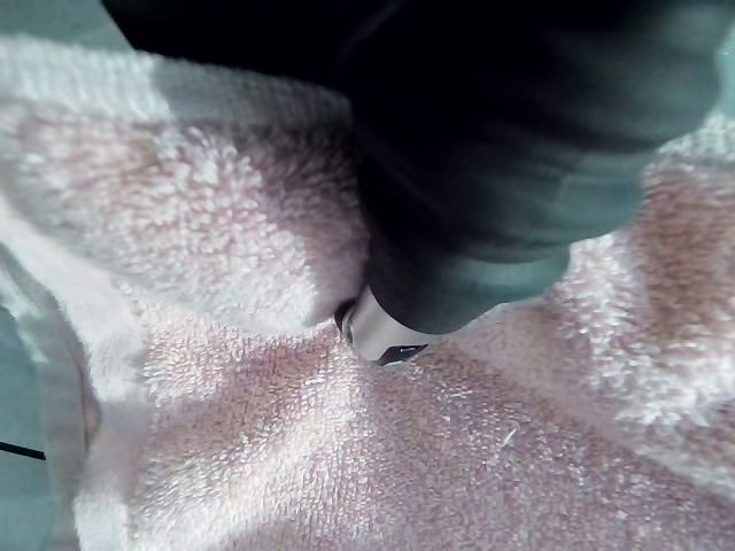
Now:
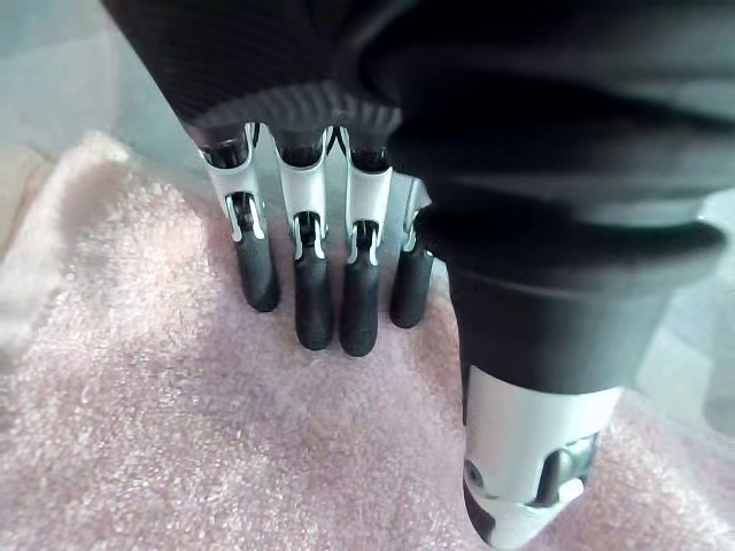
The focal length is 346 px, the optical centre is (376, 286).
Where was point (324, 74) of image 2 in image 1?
on the gripper
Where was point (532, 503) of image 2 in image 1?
on the gripper
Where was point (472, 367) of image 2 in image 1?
on the gripper
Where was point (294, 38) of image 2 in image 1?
on the gripper
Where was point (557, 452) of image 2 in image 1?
moved
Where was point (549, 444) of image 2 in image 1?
moved
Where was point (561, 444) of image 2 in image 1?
moved
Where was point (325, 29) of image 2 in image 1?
on the gripper
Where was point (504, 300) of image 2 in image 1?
on the gripper
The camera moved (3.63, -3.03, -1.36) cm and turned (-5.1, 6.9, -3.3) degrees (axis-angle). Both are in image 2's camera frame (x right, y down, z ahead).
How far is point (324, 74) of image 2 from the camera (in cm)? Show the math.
Match in image 1: it moves with the camera, so can't triangulate
Depth ≈ 6.2 cm
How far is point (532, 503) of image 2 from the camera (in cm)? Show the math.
Match in image 1: it moves with the camera, so can't triangulate
Depth ≈ 7.5 cm
